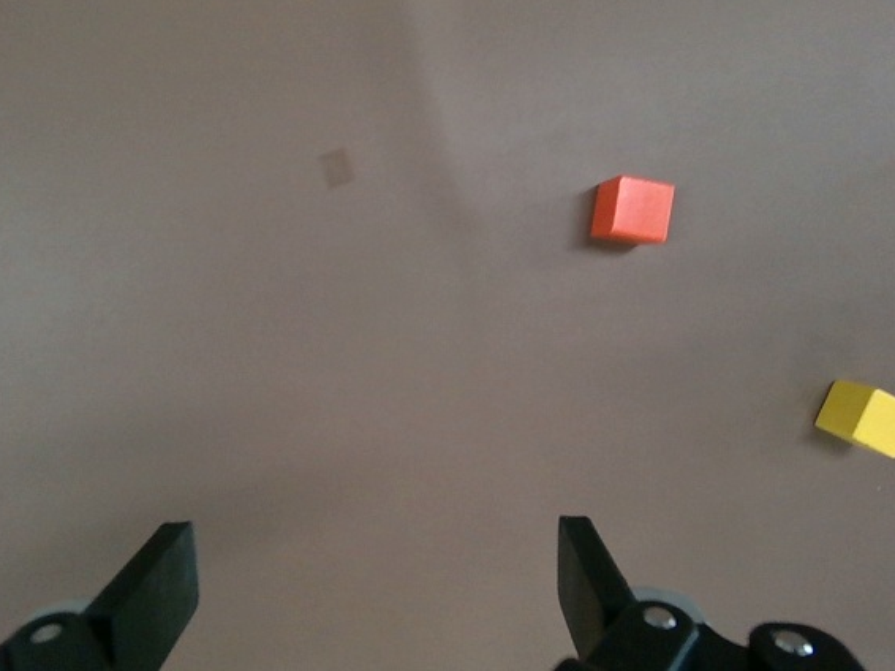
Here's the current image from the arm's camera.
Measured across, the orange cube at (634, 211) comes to seven centimetres.
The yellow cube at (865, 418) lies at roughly fifty-four centimetres from the camera.
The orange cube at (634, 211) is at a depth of fifty-one centimetres.
